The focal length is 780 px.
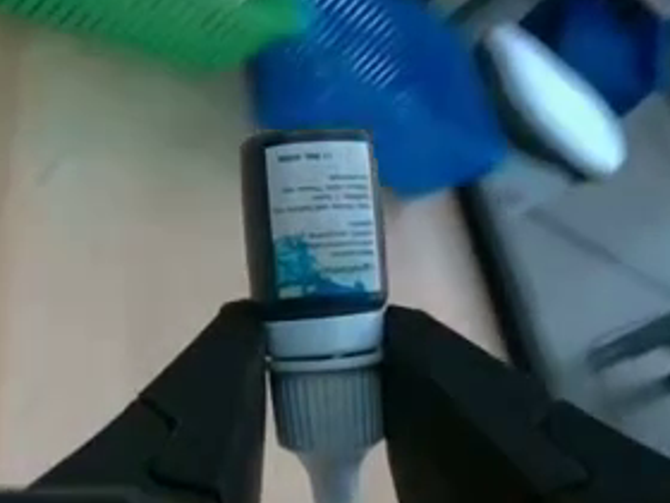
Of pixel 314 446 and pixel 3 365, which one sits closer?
pixel 314 446

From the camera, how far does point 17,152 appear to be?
0.884 ft

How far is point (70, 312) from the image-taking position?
254 millimetres

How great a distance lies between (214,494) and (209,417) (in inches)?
0.49

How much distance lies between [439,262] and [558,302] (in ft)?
7.952

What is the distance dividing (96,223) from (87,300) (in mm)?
33

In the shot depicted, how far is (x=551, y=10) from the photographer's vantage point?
313.4 cm

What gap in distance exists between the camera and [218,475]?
0.062 m

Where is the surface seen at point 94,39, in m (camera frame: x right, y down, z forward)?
(-0.108, -0.095, 0.330)

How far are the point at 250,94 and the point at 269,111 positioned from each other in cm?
2.4

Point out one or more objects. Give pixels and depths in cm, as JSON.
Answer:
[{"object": "small white bottle", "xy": [312, 233], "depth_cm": 9.8}]

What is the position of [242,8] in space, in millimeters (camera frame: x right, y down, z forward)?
(-41, -107, 332)

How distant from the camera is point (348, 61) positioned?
1.601 feet

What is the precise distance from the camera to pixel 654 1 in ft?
9.458

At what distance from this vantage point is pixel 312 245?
0.097m

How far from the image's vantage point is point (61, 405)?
0.236 meters

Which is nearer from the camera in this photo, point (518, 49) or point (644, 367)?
point (518, 49)

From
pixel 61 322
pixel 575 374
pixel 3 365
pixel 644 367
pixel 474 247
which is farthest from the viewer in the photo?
pixel 644 367
